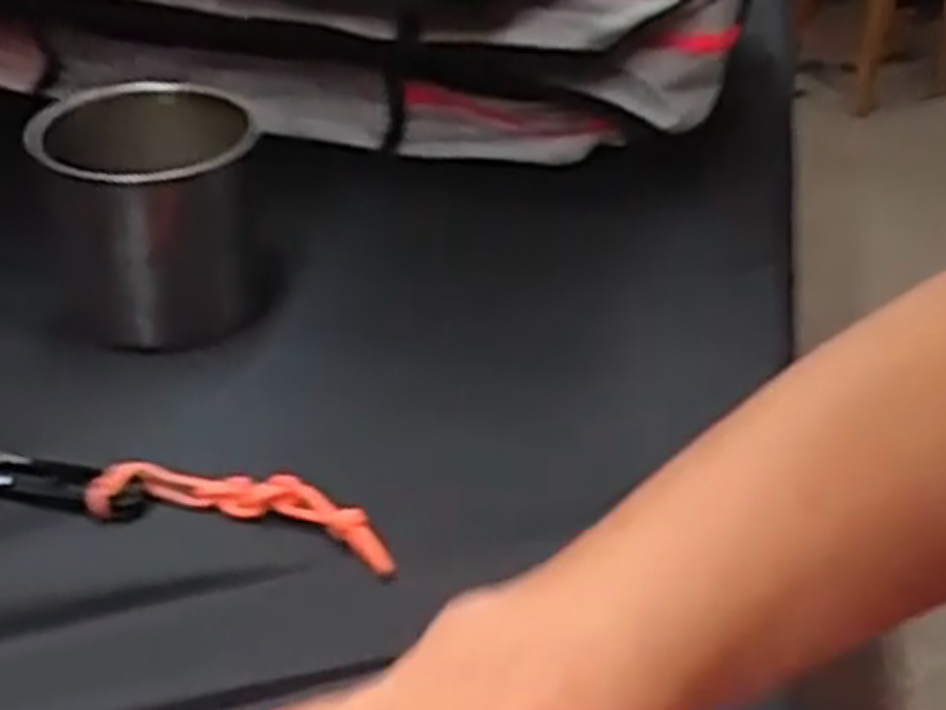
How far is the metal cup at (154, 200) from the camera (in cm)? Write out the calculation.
Opposite edges: (140, 82), (140, 350)
True span ≈ 13.0 cm
Span in the image = 350 - 82 = 268 px
Focal length ≈ 1240 px
Depth = focal length * true span / span in the image = 1240 * 13.0 / 268 = 60.1 cm
